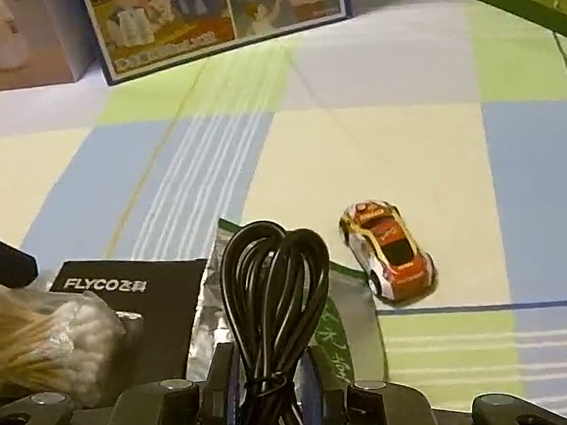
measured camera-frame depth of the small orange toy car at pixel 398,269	27.0 centimetres.
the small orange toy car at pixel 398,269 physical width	2.9 centimetres.
